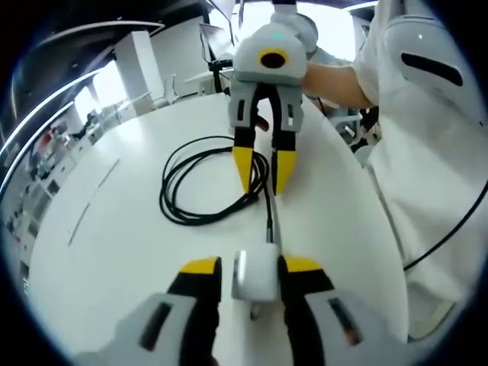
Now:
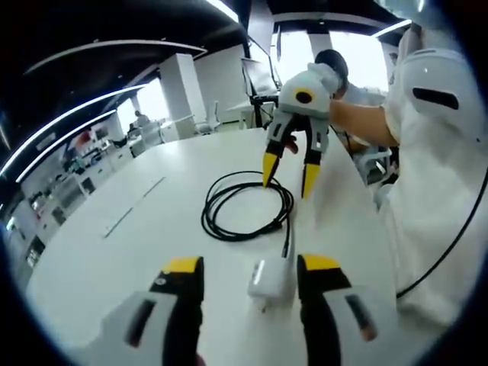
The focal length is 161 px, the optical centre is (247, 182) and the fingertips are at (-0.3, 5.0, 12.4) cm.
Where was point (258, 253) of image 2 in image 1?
[231, 235]
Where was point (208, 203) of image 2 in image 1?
[165, 182]
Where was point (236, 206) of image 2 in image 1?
[198, 179]
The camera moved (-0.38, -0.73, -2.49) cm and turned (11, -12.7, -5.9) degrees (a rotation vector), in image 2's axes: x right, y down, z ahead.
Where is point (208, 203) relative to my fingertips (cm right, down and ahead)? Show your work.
In image 1: (165, 182)
Lens distortion: small
With the camera's turn undone = (165, 182) rotated by (-11, 12.7, 5.9) degrees = (204, 206)
Disparity in x = 204 - 208 = -4 px, too small to triangulate
Estimated depth ≈ 28.2 cm
Right of the camera ≈ -7.0 cm
Down from the camera ≈ 3.8 cm
Offset = (right, down, depth) - fingertips = (-7.0, 3.8, 28.2) - (-0.3, 5.0, 12.4) = (-6.7, -1.2, 15.8) cm
Would closing now pinch that exact spot? no
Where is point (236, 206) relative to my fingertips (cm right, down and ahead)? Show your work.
In image 1: (198, 179)
Lens distortion: small
With the camera's turn undone = (198, 179) rotated by (-11, 12.7, 5.9) degrees = (234, 207)
Disparity in x = 234 - 236 = -2 px, too small to triangulate
Estimated depth ≈ 27.3 cm
Right of the camera = (x - centre x) * depth / focal length = (236 - 247) * 27.3 / 161 = -1.9 cm
Down from the camera = (y - centre y) * depth / focal length = (206 - 182) * 27.3 / 161 = 4.1 cm
Offset = (right, down, depth) - fingertips = (-1.9, 4.1, 27.3) - (-0.3, 5.0, 12.4) = (-1.6, -0.9, 14.9) cm
Would closing now pinch that exact spot? no
